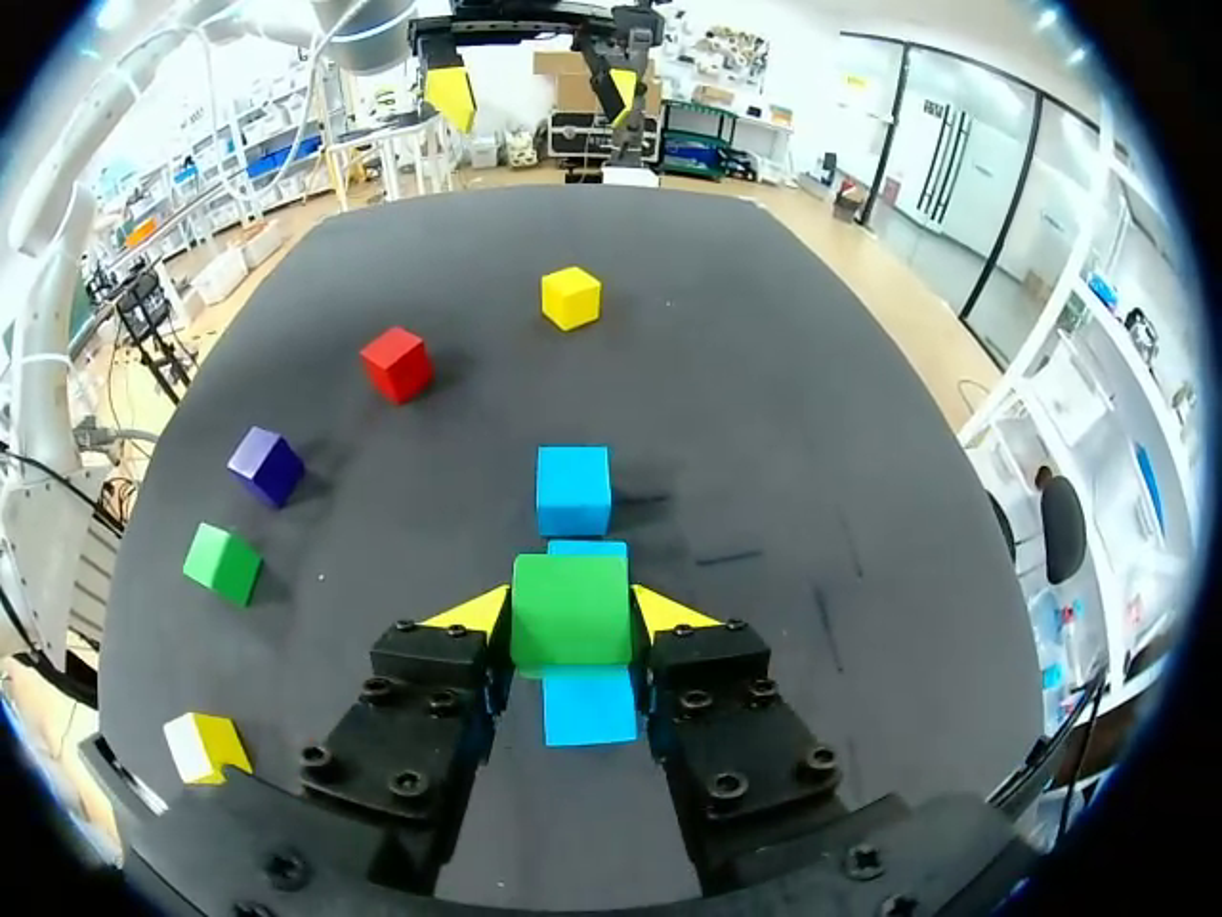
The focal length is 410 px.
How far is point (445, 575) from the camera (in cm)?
16.6
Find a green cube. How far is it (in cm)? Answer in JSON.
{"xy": [566, 600], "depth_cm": 9.2}
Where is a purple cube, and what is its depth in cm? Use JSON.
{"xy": [264, 459], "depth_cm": 16.1}
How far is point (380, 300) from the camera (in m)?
0.295
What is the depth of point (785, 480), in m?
0.204
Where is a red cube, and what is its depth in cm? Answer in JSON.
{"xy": [396, 362], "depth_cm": 20.7}
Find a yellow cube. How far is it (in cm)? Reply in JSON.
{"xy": [569, 291], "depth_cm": 25.3}
